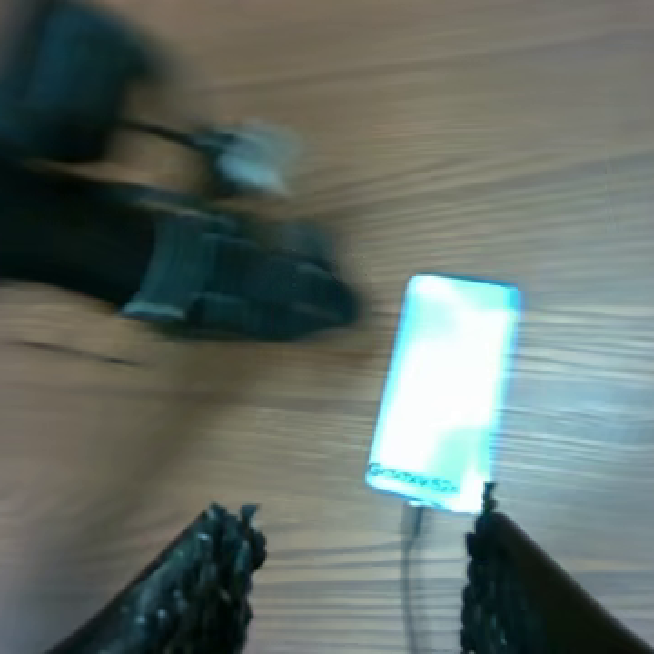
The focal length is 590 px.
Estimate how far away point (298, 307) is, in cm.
31.2
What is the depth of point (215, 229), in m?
0.32
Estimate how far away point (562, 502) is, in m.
0.38
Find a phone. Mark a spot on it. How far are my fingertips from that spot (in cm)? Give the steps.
Where the fingertips would meet: pixel (365, 541), depth ≈ 9.5 cm
Phone: pixel (431, 456), depth ≈ 40.5 cm
Forward = object depth − fingertip depth = 40.5 − 9.5 = 31.0 cm
Right of the fingertips ≈ 4.5 cm
Down from the fingertips ≈ 5.6 cm
Straight-line distance = √(forward² + right² + down²) = √(31.0² + 4.5² + 5.6²) = 31.8 cm
